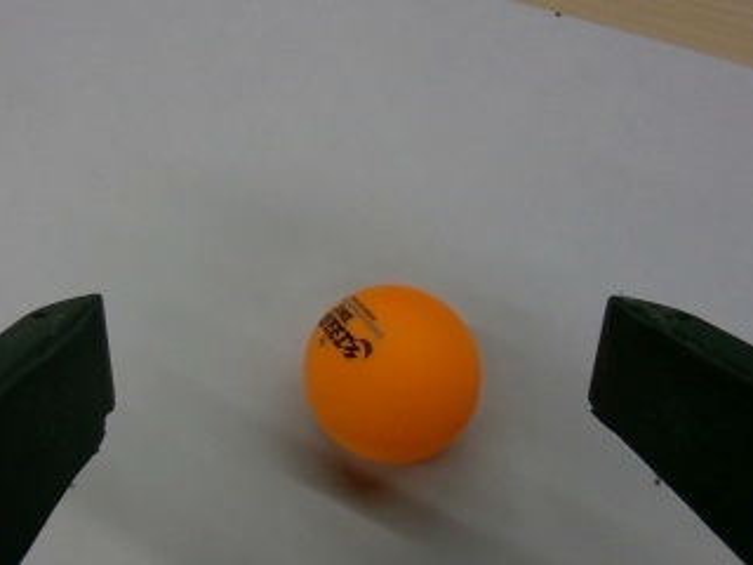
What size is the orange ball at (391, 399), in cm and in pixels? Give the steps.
True size ≈ 3.8 cm
Endpoints: (391, 286), (391, 462)
Apparent size = 462 − 286 = 176 px
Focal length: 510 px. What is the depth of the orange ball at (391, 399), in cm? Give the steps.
Distance = focal length × true size / apparent size = 510 × 3.8 / 176 = 11.0 cm
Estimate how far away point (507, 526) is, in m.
0.121
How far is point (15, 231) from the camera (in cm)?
16.3
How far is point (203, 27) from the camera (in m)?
0.211
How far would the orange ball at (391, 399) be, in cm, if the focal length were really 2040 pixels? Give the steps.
Distance = focal length × true size / apparent size = 2040 × 3.8 / 176 = 44.0 cm
